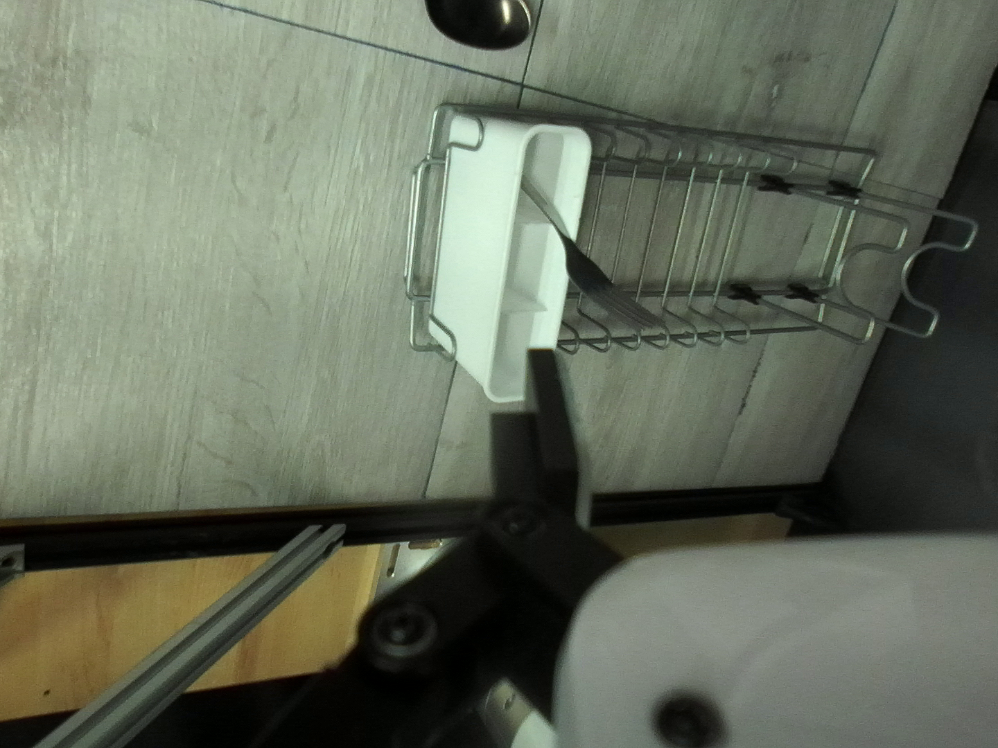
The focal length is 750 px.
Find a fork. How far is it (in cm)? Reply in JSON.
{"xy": [600, 278], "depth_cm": 40.4}
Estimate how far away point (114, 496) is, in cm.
46.7
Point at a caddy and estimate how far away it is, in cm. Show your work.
Location: (475, 263)
Endpoints: (489, 399), (522, 121)
Span in the image = sqrt((522 - 489)**2 + (399 - 121)**2) = 280 px
True span ~ 15.1 cm
Depth = focal length * true span / span in the image = 750 * 15.1 / 280 = 40.4 cm
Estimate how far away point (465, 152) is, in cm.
43.4
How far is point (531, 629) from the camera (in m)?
0.11
